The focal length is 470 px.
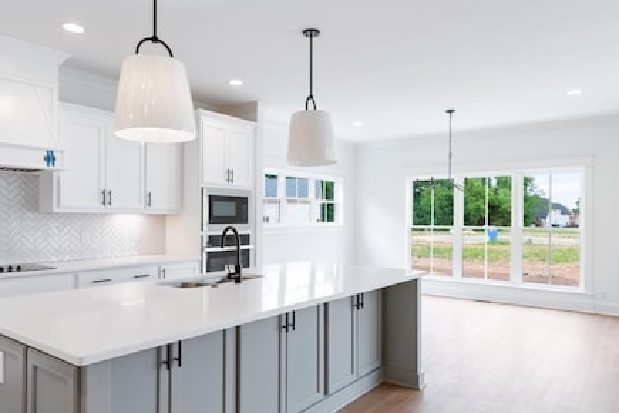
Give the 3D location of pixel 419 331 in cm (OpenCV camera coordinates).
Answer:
(84, 96, 363)

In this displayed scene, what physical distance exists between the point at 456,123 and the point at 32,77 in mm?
5134

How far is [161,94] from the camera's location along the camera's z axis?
83.9 inches

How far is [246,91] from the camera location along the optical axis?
5015mm

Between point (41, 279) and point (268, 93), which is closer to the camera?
point (41, 279)

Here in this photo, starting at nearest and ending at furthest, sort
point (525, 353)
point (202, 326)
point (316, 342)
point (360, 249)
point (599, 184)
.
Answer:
1. point (202, 326)
2. point (316, 342)
3. point (525, 353)
4. point (599, 184)
5. point (360, 249)

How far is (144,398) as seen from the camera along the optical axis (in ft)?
6.46

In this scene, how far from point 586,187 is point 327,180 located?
3756 millimetres

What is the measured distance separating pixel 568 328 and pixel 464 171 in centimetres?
274

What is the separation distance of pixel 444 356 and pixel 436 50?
2.73m

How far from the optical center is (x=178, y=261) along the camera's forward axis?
4568 millimetres

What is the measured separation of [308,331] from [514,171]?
5170 millimetres

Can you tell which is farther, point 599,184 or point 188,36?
point 599,184

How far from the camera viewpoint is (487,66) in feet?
13.7

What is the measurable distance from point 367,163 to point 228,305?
21.0 ft

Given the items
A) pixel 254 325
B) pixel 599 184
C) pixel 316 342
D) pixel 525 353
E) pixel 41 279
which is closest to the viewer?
pixel 254 325

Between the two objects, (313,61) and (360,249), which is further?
(360,249)

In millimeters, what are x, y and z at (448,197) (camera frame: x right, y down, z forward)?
(2232, -142, 7620)

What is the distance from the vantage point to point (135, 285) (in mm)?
2867

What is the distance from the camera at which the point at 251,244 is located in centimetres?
535

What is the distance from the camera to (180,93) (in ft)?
7.21

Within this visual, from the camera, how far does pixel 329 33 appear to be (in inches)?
136

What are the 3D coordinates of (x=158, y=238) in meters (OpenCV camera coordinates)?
(-1.63, 0.35, 5.06)
